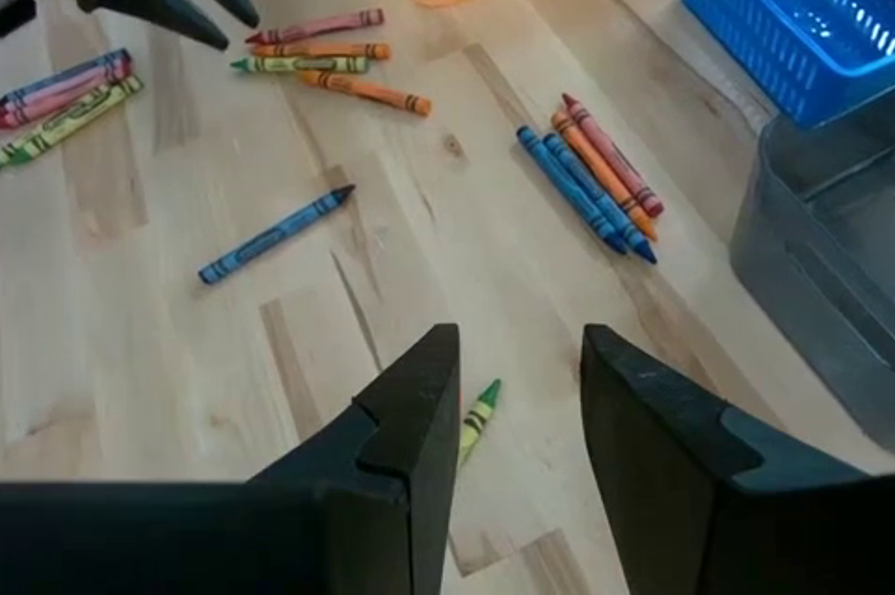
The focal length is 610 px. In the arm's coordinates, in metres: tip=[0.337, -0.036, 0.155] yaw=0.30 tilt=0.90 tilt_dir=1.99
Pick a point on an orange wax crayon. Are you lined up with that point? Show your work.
Orange wax crayon: at (562, 121)
Where the gripper would land, going straight down: (561, 501)
Offset right in the picture ~ 0.015 m
Offset up in the picture ~ 0.192 m
Picture right, in the arm's axes = (cos(yaw), sin(yaw)) = (cos(0.30), sin(0.30)) = (0.955, 0.296)
Picture up, in the arm's axes = (-sin(yaw), cos(yaw)) = (-0.296, 0.955)
Move = offset right * picture right + offset up * picture up = 0.015 * (0.955, 0.296) + 0.192 * (-0.296, 0.955) = (-0.043, 0.188) m
Goal = tip + move = (0.337, -0.036) + (-0.043, 0.188) = (0.294, 0.152) m
Distance to move = sqrt((-0.043)**2 + 0.188**2) = 0.193 m
Lined up (within 0.02 m)? 0.193 >= 0.02, so no
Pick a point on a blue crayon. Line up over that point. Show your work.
Blue crayon: at (326, 203)
Where the gripper would land, going straight down: (561, 501)
Offset right in the picture ~ -0.113 m
Offset up in the picture ~ 0.149 m
Picture right, in the arm's axes = (cos(yaw), sin(yaw)) = (cos(0.30), sin(0.30)) = (0.955, 0.296)
Picture up, in the arm's axes = (-sin(yaw), cos(yaw)) = (-0.296, 0.955)
Move = offset right * picture right + offset up * picture up = -0.113 * (0.955, 0.296) + 0.149 * (-0.296, 0.955) = (-0.152, 0.109) m
Goal = tip + move = (0.337, -0.036) + (-0.152, 0.109) = (0.185, 0.073) m
Distance to move = sqrt((-0.152)**2 + 0.109**2) = 0.187 m
Lined up to begin with (within 0.02 m)? 0.187 >= 0.02, so no
